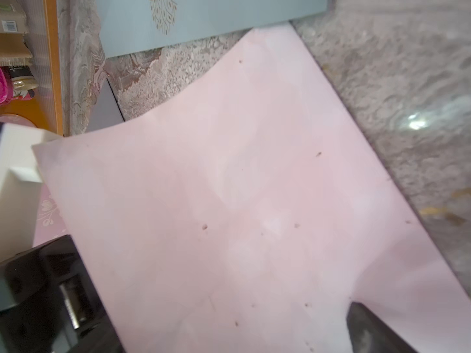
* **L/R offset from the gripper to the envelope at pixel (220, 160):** left: 11 millimetres
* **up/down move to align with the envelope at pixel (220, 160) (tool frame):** up: 49 millimetres
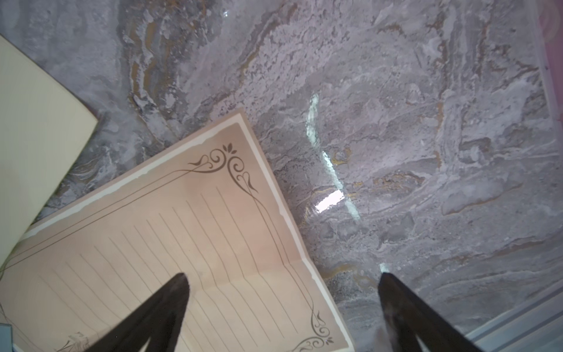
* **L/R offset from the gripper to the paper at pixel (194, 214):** left: 62 millimetres
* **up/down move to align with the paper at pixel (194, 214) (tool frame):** up: 2 millimetres
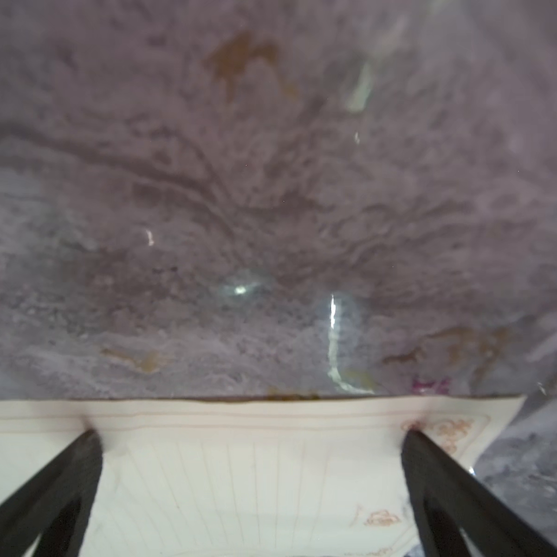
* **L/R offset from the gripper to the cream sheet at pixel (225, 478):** left: 9 millimetres
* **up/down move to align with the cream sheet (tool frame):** down: 26 millimetres
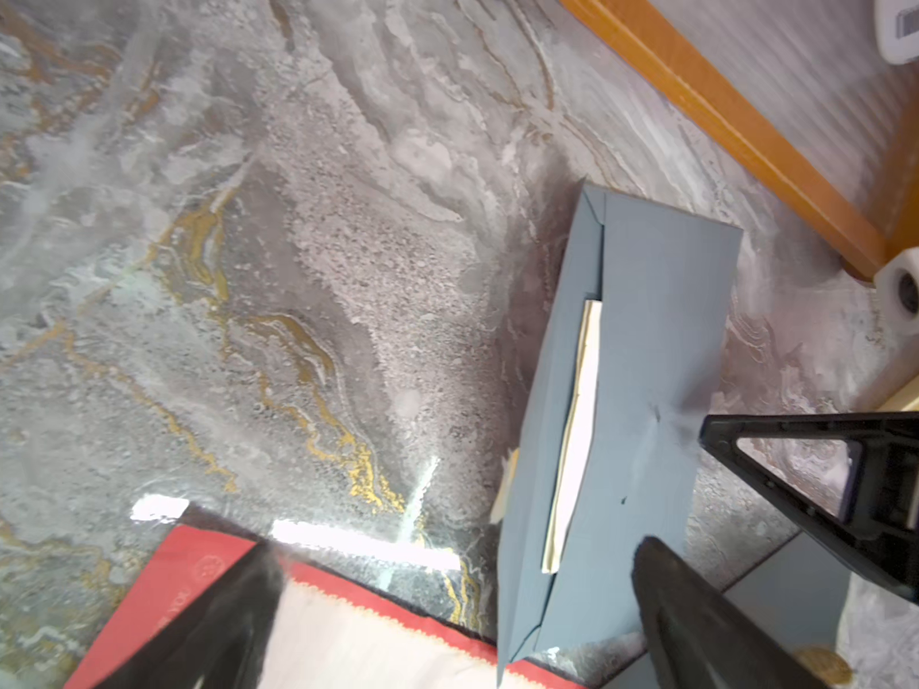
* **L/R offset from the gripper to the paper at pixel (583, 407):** right: 61 millimetres
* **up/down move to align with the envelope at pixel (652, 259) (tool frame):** up: 34 millimetres
